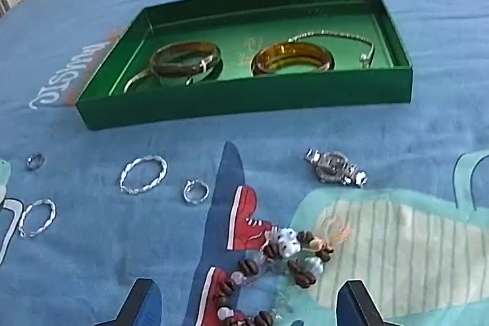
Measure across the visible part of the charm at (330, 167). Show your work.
Actual span ≈ 3.5 cm
Opposite edges: (312, 165), (362, 171)
Apparent span = √((362 - 312)² + (171 - 165)²) = 50 px
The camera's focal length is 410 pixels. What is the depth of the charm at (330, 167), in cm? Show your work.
Depth = focal length · actual span / apparent span = 410 · 3.5 / 50 = 28.7 cm
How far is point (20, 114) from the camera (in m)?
0.440
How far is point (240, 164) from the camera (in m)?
0.300
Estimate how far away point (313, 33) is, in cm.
41.7
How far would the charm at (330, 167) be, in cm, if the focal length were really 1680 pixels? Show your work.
Depth = focal length · actual span / apparent span = 1680 · 3.5 / 50 = 117.6 cm
